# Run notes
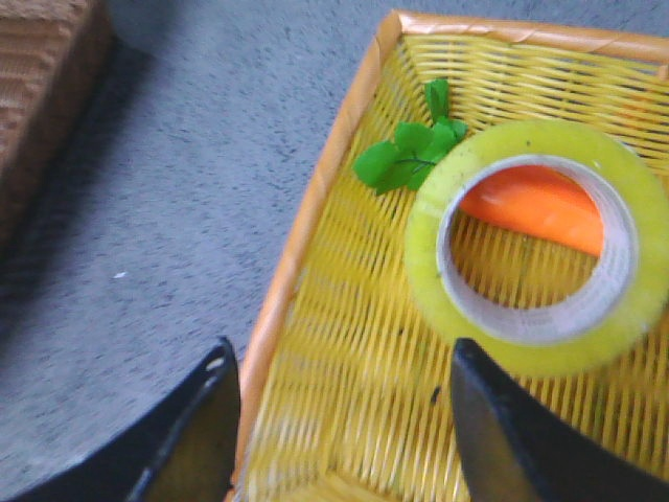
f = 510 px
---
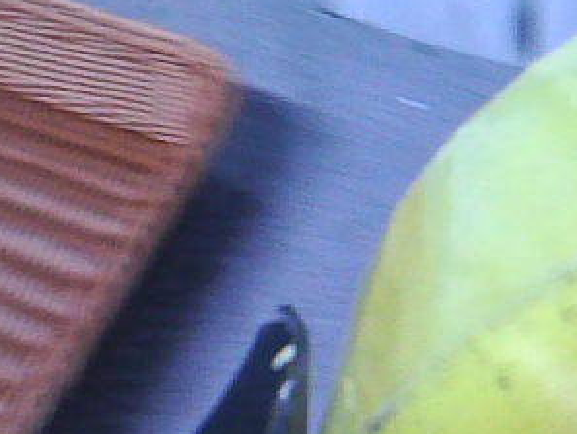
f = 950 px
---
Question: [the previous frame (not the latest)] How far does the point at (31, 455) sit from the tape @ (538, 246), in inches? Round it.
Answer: 13

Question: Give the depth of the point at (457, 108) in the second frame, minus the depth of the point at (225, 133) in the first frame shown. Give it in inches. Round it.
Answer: 6

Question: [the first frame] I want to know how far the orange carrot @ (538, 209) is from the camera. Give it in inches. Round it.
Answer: 10

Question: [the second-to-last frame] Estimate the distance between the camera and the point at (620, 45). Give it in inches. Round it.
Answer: 11

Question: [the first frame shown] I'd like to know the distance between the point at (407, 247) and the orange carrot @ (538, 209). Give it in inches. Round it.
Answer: 3

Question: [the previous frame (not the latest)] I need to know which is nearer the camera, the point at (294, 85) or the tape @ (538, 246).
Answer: tape @ (538, 246)

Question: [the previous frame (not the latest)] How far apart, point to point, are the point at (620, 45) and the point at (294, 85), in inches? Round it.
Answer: 8

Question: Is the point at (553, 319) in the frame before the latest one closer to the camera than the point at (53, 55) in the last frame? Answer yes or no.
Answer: yes

